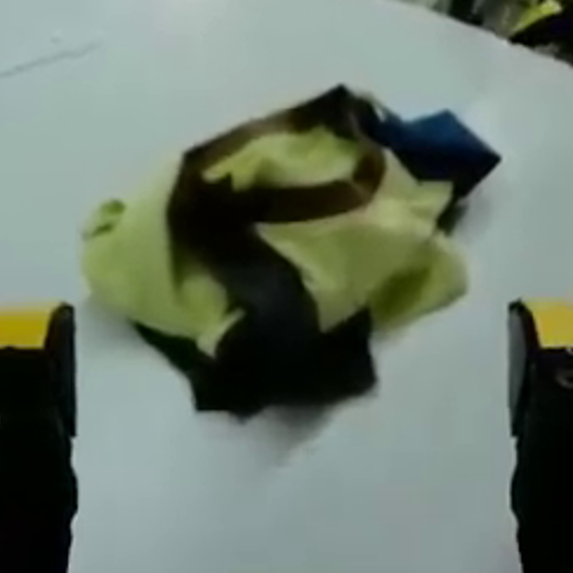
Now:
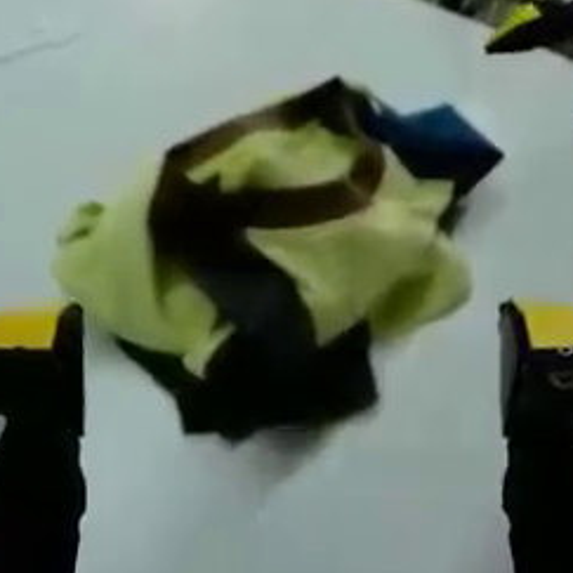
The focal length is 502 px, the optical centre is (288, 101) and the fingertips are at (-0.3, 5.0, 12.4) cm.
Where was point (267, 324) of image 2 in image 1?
[274, 310]
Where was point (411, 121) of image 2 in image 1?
[413, 127]
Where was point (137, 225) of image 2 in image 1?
[156, 220]
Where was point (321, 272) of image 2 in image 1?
[324, 264]
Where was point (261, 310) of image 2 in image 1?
[269, 297]
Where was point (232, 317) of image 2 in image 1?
[242, 303]
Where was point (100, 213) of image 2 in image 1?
[121, 210]
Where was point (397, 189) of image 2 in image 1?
[398, 189]
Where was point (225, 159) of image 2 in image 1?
[236, 160]
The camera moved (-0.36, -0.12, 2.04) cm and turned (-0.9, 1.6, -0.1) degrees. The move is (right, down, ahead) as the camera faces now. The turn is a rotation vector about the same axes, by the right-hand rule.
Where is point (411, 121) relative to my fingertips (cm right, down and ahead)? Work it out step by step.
Same point in image 1: (413, 127)
Lens distortion: small
With the camera's turn undone = (413, 127) rotated by (0.9, -1.6, 0.1) degrees = (398, 119)
Shift in x = 398 - 411 = -13 px
Pixels from centre = 398 - 288 = 110 px
Depth = (focal length × move right - pixels from centre × move ahead) / shift = (502 × (-0.36) - 110 × 2.04) / (-13) = (-180.72 - 224.4) / (-13) = -405.12 / (-13) = 31.2 cm
Right of the camera ≈ 7.8 cm
Down from the camera ≈ 1.3 cm
From the fingertips = (right, down, depth) - fingertips = (7.8, 1.3, 31.2) - (-0.3, 5.0, 12.4) = (8.1, -3.7, 18.8) cm
Is that point where the fingertips would close? no
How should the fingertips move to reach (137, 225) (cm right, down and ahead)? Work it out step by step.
Same point in image 1: (156, 220)
Lens distortion: small
With the camera's turn undone = (156, 220) rotated by (0.9, -1.6, 0.1) degrees = (141, 212)
Shift in y = 212 - 225 = -13 px
Pixels from centre = 212 - 101 = 111 px
Depth = (focal length × move down - pixels from centre × move ahead) / shift = (502 × (-0.12) - 111 × 2.04) / (-13) = (-60.24 - 226.44) / (-13) = -286.68 / (-13) = 22.1 cm
Right of the camera ≈ -7.0 cm
Down from the camera ≈ 5.7 cm
From the fingertips = (right, down, depth) - fingertips = (-7.0, 5.7, 22.1) - (-0.3, 5.0, 12.4) = (-6.7, 0.7, 9.7) cm
Is that point where the fingertips would close? no
